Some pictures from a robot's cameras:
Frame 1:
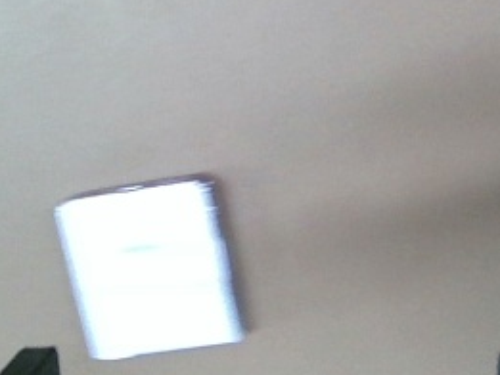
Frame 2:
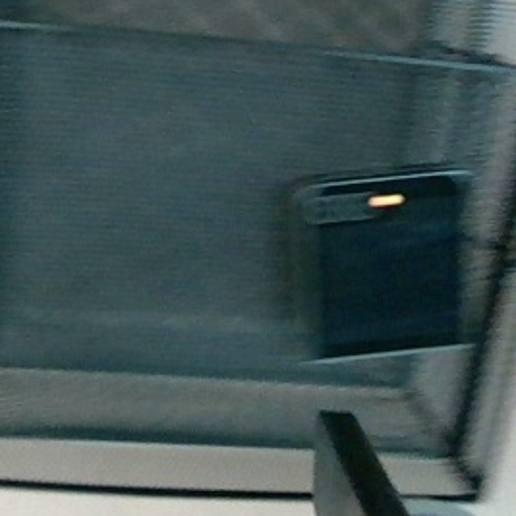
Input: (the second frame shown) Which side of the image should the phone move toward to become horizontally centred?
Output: left
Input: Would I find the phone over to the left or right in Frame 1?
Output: left
